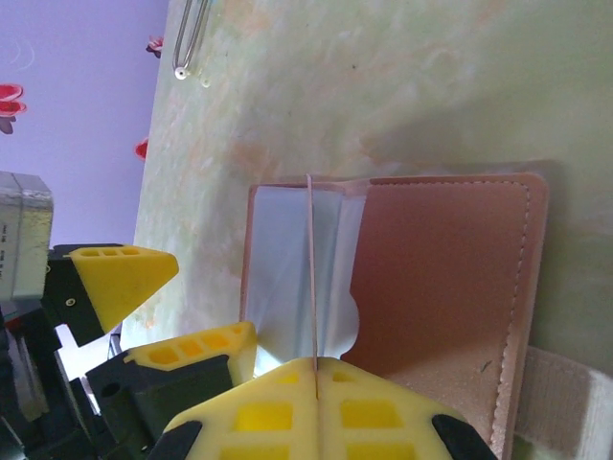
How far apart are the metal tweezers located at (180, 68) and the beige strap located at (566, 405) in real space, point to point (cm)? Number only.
40.3

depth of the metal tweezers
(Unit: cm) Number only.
37.6

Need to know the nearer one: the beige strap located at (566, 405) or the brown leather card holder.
beige strap

